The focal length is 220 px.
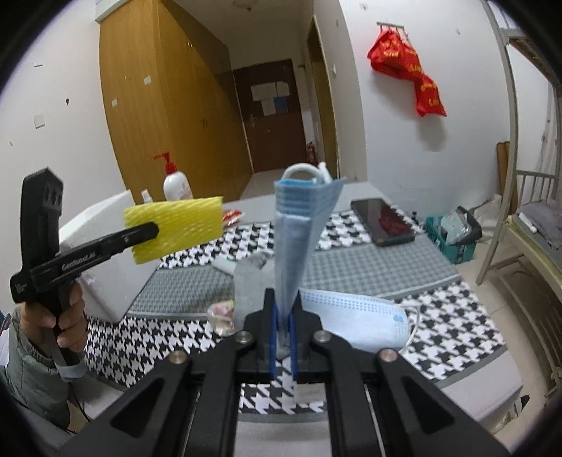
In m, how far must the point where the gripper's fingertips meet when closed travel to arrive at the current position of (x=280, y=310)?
0.03

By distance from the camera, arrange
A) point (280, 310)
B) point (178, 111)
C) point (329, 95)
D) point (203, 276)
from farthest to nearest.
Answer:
point (329, 95) > point (178, 111) > point (203, 276) > point (280, 310)

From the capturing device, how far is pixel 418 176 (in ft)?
4.03

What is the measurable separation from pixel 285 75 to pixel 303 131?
1.11m

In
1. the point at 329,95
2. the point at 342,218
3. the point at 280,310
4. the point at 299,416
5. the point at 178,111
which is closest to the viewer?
the point at 280,310

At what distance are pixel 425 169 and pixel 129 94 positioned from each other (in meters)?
2.22

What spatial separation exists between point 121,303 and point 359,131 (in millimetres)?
1454

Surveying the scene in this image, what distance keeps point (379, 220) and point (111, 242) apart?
39.2 cm

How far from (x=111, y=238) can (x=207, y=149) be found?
2049 millimetres

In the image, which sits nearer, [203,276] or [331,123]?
[203,276]

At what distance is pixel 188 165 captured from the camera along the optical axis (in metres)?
1.51

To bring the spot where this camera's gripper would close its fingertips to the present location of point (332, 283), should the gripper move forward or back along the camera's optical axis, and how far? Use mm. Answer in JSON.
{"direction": "forward", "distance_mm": 142}

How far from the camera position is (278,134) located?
11.479ft

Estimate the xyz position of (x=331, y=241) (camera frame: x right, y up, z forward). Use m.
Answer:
(0.083, -0.003, 0.352)

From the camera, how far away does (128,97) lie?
3.382ft

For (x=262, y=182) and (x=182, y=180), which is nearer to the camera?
(x=182, y=180)

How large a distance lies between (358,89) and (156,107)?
1342 millimetres

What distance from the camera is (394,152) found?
1.16m

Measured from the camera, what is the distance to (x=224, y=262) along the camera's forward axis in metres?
0.34

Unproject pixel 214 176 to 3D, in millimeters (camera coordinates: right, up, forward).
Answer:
(-678, 630, 2029)

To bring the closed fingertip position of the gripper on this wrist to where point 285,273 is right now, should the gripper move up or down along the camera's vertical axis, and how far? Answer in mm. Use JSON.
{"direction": "up", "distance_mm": 23}

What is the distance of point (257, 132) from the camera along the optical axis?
348.0cm

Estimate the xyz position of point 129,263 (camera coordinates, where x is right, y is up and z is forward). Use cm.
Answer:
(-26.0, -4.1, 29.8)

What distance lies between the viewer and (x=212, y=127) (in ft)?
6.62

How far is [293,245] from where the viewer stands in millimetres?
74

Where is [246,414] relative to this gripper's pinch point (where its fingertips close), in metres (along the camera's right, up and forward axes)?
(-0.033, -0.121, 0.015)

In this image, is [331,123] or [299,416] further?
[331,123]
